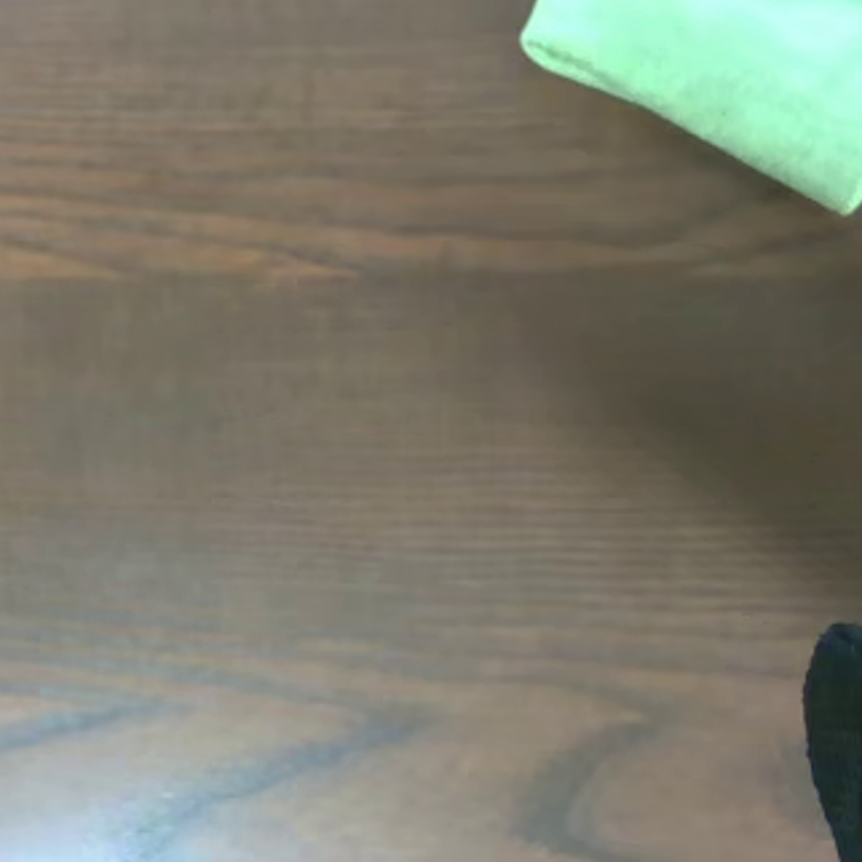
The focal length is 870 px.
1. Sideways distance, fingertips to the cloth @ (x=796, y=60)?
0.187 m right
2. How far in front of the end effector tip, along its axis, is the cloth @ (x=796, y=60)?
approx. 0.342 m
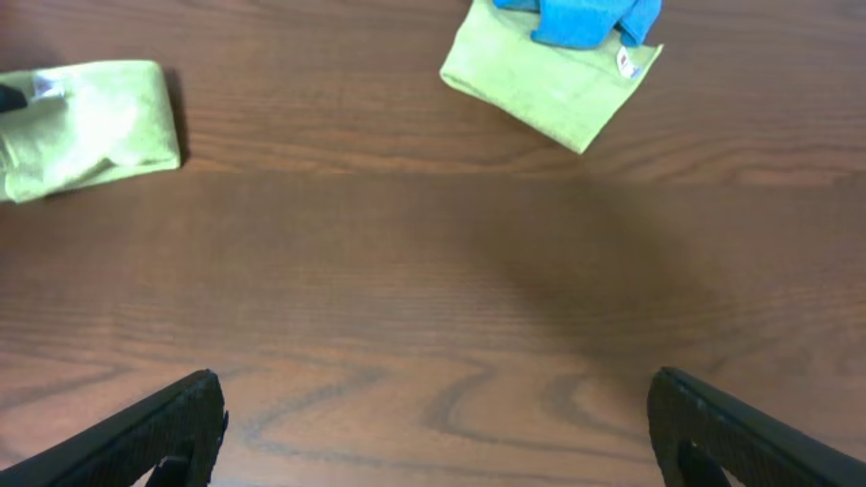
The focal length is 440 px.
3. Sideways distance, fingertips to the cloth @ (x=91, y=137)?
0.303 m left
4. How far in front of the end effector tip, along its axis, is the cloth @ (x=91, y=137)?
approx. 0.317 m
